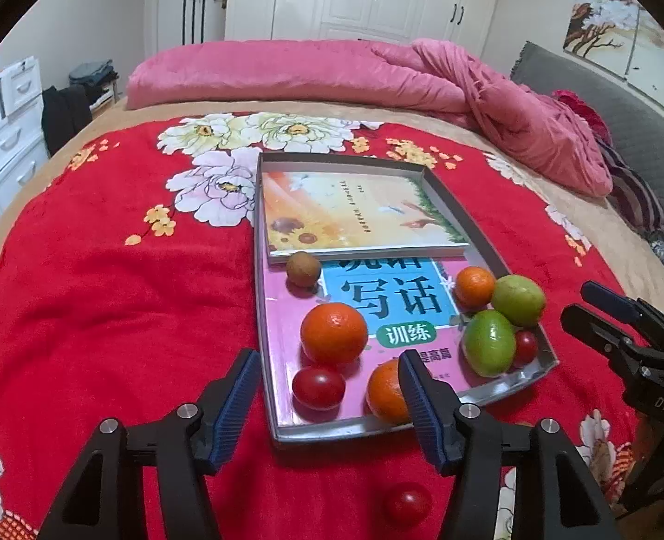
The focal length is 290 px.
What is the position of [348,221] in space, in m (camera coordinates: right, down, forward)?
(0.016, -0.047, 0.274)

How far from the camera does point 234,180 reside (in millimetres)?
305

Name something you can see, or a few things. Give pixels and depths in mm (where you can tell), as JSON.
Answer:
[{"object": "red floral blanket", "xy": [106, 310], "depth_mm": 177}, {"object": "metal tray", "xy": [499, 391]}, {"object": "pink quilt", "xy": [337, 73], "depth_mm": 573}, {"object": "red tomato", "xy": [406, 505], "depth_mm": 116}, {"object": "small brown fruit", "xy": [304, 267], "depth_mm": 210}]

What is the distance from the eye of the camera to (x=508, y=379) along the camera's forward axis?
0.188 meters

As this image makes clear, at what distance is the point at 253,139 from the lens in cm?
37.4

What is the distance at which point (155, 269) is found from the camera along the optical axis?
0.671ft

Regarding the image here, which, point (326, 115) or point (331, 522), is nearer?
point (331, 522)

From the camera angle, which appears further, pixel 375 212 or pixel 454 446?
pixel 375 212

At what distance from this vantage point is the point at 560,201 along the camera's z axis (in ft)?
1.577

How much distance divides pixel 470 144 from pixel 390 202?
416mm

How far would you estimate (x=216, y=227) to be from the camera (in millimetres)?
246

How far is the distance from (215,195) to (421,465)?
0.303 meters

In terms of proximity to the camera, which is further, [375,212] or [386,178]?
[386,178]

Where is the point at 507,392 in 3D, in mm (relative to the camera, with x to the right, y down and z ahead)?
(117, 81, 152)

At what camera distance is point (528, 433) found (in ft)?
0.201

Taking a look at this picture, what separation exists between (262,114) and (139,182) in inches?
9.75

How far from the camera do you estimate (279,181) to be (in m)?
0.305

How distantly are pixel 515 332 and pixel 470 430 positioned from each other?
171mm
